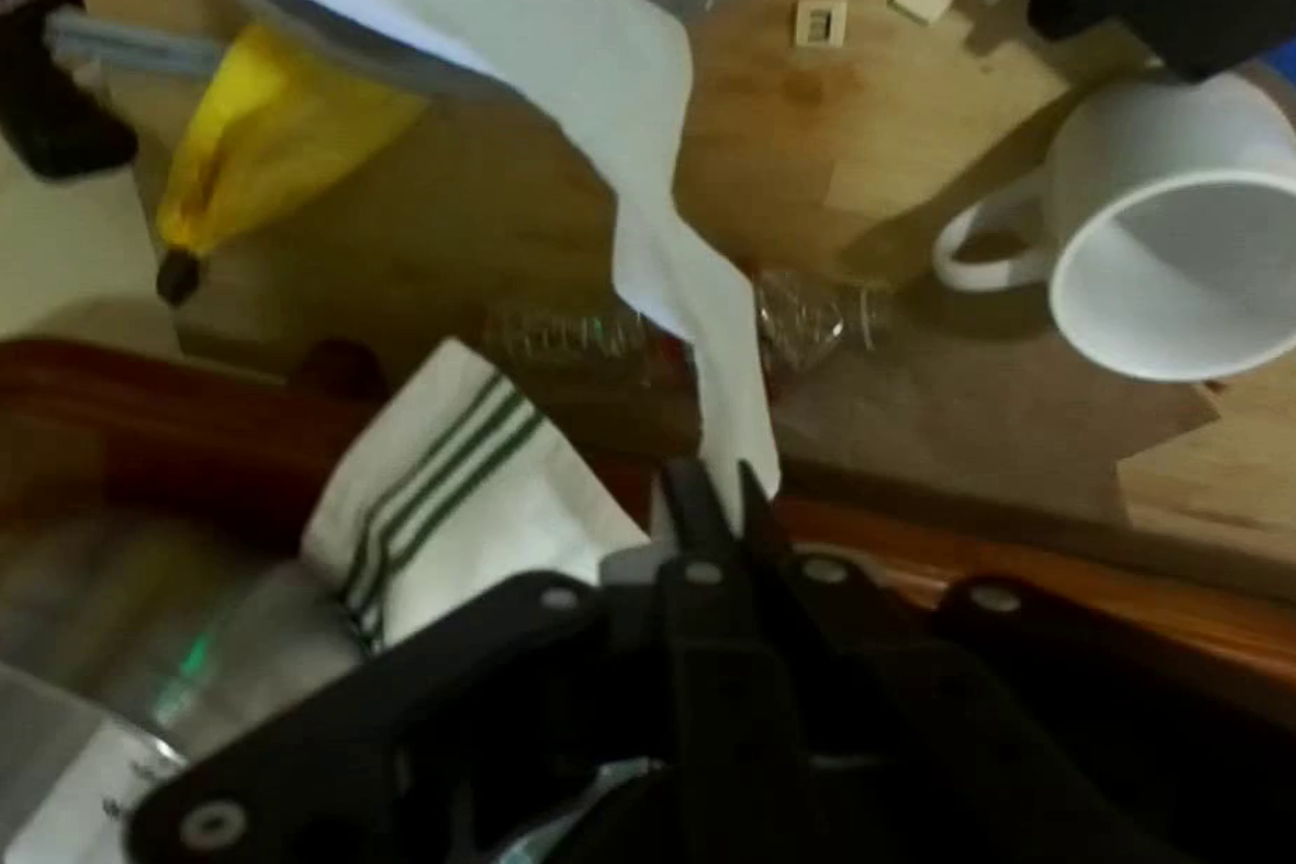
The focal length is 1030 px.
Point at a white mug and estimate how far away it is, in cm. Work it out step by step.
Pixel: (1187, 254)
Endpoints: (1058, 136), (1262, 362)
Size in the image = √((1262 − 1058)² + (362 − 136)²) = 304 px
Real size ≈ 10.2 cm
Distance = focal length × real size / size in the image = 1030 × 10.2 / 304 = 34.6 cm
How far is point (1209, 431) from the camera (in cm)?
47.1
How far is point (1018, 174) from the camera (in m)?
0.42
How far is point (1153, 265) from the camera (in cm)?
37.6
